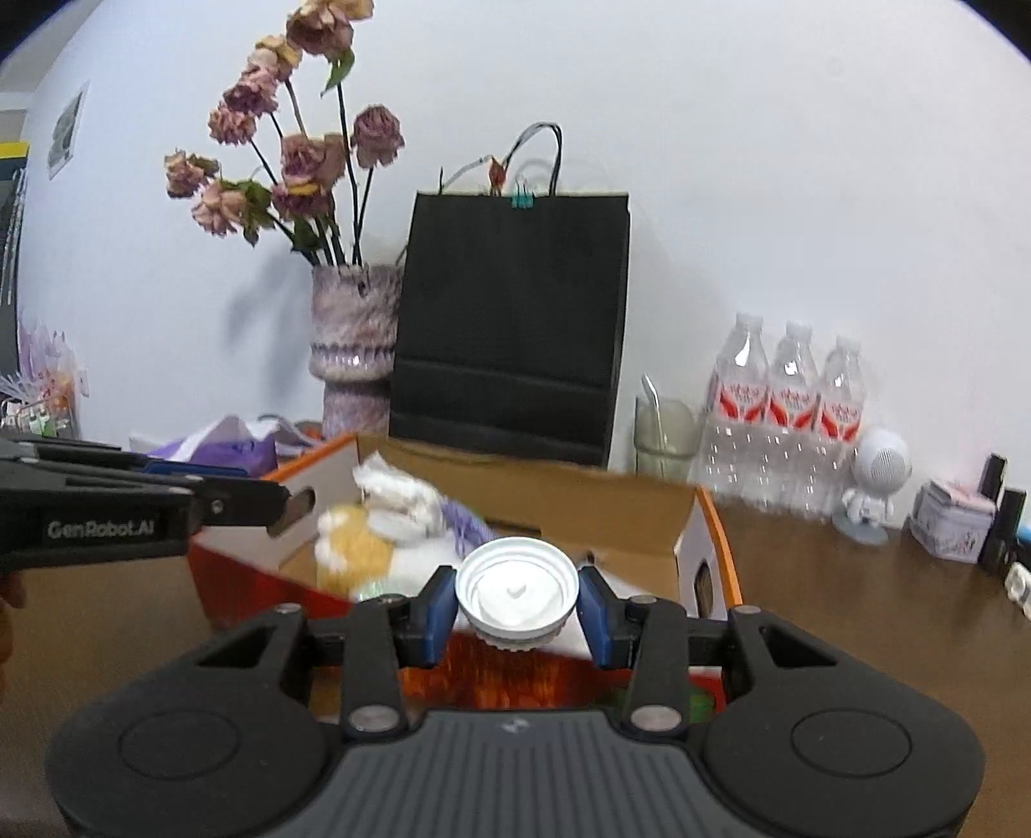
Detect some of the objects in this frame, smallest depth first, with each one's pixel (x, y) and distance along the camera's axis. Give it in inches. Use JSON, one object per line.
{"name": "dried pink rose", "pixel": [305, 159], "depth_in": 15.2}
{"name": "dried pink rose", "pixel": [377, 137], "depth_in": 15.5}
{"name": "dried pink rose", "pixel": [227, 126], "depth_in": 15.7}
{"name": "open cardboard box", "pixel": [667, 541], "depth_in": 15.9}
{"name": "dried pink rose", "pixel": [218, 209], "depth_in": 16.4}
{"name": "dried pink rose", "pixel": [308, 200], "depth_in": 16.7}
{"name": "white small fan", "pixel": [882, 465], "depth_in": 16.9}
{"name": "dried pink rose", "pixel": [184, 177], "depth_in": 17.2}
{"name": "clear plastic water bottle", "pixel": [843, 392], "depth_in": 17.4}
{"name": "clear plastic water bottle", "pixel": [794, 380], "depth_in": 18.1}
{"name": "black paper bag", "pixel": [511, 318], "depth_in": 19.0}
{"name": "clear plastic water bottle", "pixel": [732, 454], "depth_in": 20.1}
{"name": "flower vase", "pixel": [354, 309], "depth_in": 20.8}
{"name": "glass cup", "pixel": [666, 443], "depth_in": 21.0}

